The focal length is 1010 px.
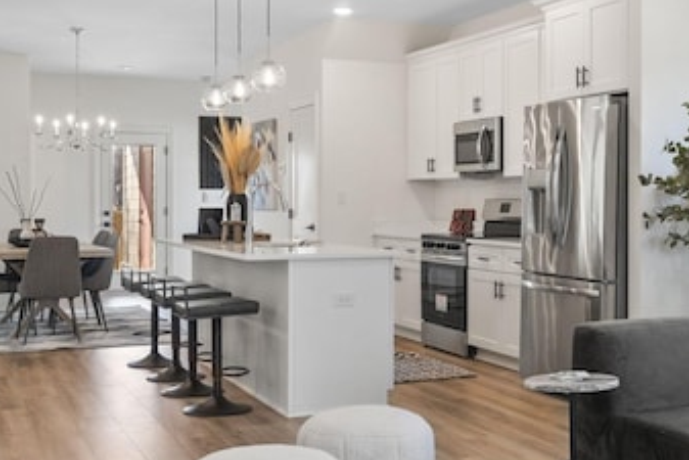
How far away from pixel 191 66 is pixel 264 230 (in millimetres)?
2377

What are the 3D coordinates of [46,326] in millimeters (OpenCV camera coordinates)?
(-2571, 835, 9134)

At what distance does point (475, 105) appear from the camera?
7581 millimetres

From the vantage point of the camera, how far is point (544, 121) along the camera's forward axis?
6.07m

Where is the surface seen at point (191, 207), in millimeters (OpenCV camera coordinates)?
(-1880, -278, 12842)

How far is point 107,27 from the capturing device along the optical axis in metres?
9.19

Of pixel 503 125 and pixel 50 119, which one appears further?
pixel 50 119

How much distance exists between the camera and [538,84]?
6838 mm

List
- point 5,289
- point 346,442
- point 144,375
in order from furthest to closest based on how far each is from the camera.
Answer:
1. point 5,289
2. point 144,375
3. point 346,442

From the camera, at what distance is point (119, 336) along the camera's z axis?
8456 millimetres

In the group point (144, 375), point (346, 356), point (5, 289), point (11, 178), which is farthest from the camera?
point (11, 178)

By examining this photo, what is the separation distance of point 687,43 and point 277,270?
2554 millimetres

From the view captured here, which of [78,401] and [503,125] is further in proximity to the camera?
[503,125]

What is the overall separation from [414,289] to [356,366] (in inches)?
105

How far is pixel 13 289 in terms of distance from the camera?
29.1ft

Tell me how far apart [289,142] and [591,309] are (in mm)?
4462

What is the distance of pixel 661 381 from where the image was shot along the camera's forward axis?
349cm

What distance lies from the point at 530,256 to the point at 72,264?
377 centimetres

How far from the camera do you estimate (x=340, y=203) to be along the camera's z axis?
27.9 feet

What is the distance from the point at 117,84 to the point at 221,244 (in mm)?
6622

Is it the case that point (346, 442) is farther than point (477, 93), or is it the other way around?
point (477, 93)

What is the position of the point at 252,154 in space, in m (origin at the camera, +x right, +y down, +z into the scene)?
(-0.56, -0.47, 6.35)

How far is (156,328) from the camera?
6.97 meters
